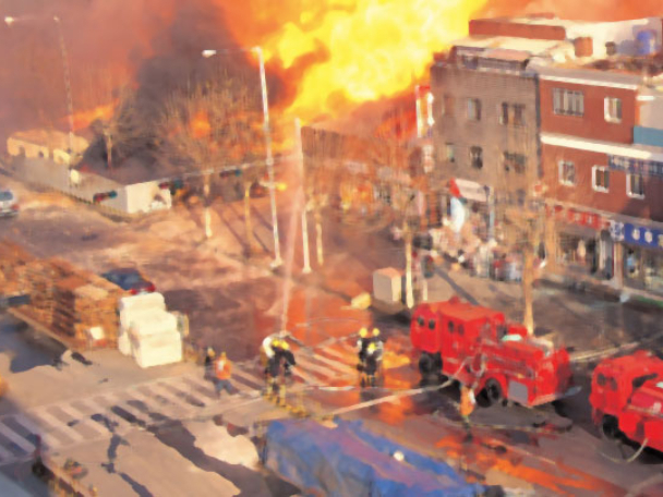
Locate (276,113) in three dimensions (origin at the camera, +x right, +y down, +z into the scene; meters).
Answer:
(-3.02, -7.38, 70.90)

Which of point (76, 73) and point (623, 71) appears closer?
point (623, 71)

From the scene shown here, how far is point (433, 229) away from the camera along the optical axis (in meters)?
53.2

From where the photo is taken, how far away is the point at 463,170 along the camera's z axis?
52.8 meters

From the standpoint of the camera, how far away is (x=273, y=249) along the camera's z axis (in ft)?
181

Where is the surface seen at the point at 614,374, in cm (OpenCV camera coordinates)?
(723, 322, 3297)

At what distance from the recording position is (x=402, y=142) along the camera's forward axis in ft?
174

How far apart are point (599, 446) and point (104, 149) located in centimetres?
3930

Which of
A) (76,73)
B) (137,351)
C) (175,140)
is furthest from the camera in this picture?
(76,73)

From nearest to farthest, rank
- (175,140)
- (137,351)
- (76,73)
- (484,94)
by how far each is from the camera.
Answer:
(137,351), (484,94), (175,140), (76,73)

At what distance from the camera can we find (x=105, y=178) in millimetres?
63690

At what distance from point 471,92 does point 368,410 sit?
1902 centimetres

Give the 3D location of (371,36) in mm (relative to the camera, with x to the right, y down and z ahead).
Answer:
(2068, -11021, 67172)

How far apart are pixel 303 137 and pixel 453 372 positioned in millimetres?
22640

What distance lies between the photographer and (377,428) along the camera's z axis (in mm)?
34709

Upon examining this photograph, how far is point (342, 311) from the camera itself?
1839 inches

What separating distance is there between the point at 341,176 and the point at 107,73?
27.7 m

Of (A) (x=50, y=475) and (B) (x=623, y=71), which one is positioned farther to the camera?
(B) (x=623, y=71)

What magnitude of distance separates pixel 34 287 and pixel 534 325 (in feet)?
58.6

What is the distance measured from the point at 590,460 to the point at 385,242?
23.6 metres

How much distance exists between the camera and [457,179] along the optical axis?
52.9 metres

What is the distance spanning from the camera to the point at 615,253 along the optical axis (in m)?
46.1

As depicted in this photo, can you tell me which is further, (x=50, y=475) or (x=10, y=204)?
(x=10, y=204)
